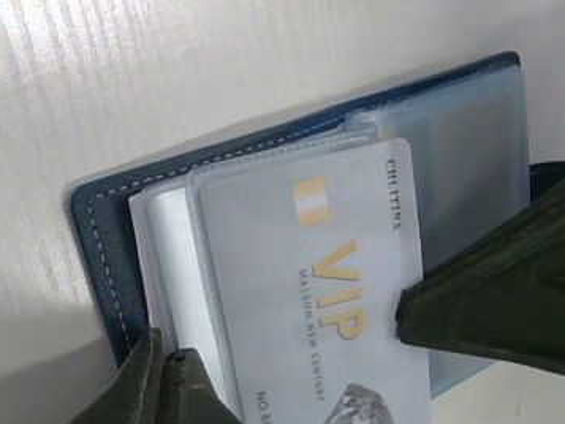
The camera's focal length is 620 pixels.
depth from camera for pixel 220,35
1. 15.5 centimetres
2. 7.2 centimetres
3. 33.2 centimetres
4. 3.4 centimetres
1
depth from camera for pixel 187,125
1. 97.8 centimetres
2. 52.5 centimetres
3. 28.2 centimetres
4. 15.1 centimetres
4
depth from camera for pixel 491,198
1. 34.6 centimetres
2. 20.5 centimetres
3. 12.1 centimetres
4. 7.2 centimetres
2
